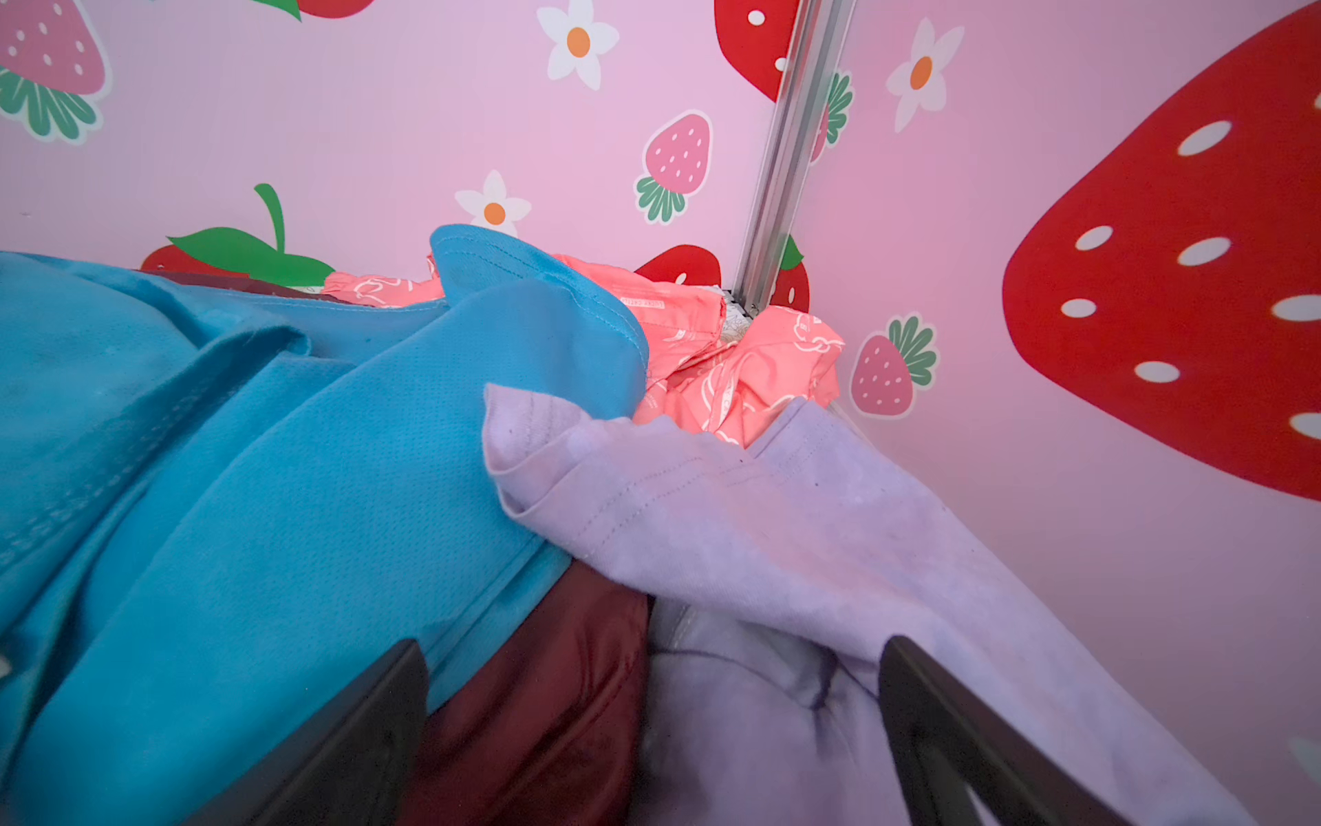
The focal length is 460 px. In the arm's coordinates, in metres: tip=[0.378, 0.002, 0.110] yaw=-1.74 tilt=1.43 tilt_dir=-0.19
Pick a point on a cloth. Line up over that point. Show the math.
Cloth: pixel (530, 744)
Where the gripper would land: (625, 767)
Gap right in the image ≈ -0.024 m
Gap up in the image ≈ -0.001 m
Image right, in the arm's axes = (cos(yaw), sin(yaw)) = (cos(-1.74), sin(-1.74)) = (-0.168, -0.986)
Image up, in the arm's axes = (-sin(yaw), cos(yaw)) = (0.986, -0.168)
Move = gap right * image right + gap up * image up = -0.024 * (-0.168, -0.986) + (-0.001) * (0.986, -0.168) = (0.003, 0.024) m
Target = tip + move = (0.378, 0.002) + (0.003, 0.024) = (0.381, 0.026) m
Length of the move = sqrt(0.003^2 + 0.024^2) = 0.024 m
Lined up before moving (within 0.02 m)? 0.024 >= 0.02, so no
